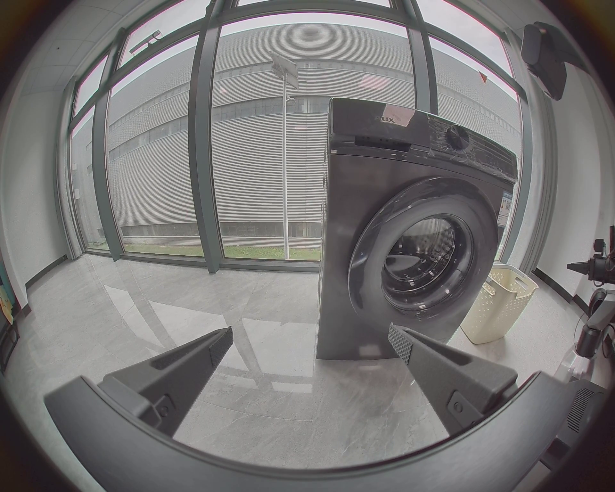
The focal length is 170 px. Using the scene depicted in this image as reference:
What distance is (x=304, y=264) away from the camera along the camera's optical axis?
1225mm

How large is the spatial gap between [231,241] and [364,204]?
3.727 feet

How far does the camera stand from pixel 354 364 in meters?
0.573

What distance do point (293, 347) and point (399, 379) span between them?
1.503ft

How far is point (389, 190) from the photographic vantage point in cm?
32.3

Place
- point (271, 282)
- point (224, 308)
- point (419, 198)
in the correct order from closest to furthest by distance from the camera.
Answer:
point (419, 198) → point (224, 308) → point (271, 282)

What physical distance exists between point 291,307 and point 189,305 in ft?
2.038

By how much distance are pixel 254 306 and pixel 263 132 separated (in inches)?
41.94

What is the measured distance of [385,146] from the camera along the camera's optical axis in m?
0.285

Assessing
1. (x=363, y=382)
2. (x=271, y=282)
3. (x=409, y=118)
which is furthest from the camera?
(x=271, y=282)

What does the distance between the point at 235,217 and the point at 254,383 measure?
1029 millimetres

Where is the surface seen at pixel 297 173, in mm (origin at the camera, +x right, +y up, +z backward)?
(-58, 465, -1017)

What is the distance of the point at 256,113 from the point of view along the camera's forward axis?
866mm

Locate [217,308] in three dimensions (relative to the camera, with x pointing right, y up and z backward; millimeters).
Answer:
(-503, -355, -841)

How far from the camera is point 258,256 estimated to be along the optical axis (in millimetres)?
1269

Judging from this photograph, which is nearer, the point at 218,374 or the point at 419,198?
the point at 419,198

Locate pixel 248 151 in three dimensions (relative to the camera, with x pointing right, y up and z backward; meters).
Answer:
(-0.385, 0.617, -0.968)

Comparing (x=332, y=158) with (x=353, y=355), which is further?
(x=353, y=355)

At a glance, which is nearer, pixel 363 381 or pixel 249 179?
pixel 363 381

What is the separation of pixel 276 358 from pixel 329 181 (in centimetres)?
67.5

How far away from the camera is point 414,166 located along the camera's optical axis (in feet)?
0.963

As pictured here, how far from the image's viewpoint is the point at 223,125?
89.5cm

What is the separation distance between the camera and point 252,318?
0.795 metres
